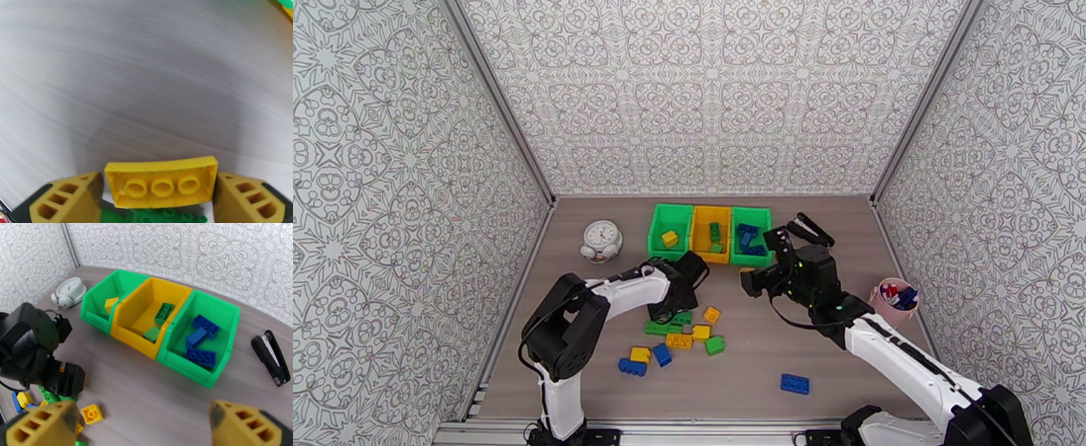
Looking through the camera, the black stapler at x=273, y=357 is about 25.6 centimeters away.
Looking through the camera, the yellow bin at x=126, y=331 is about 32.2 centimeters away.
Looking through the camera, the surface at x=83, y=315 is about 38.3 centimeters away.
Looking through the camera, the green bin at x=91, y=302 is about 39.3 centimeters away.
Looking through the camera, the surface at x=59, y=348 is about 37.4 centimeters away.
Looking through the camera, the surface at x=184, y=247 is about 41.2 centimeters away.
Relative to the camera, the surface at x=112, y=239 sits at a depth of 51.4 centimeters.
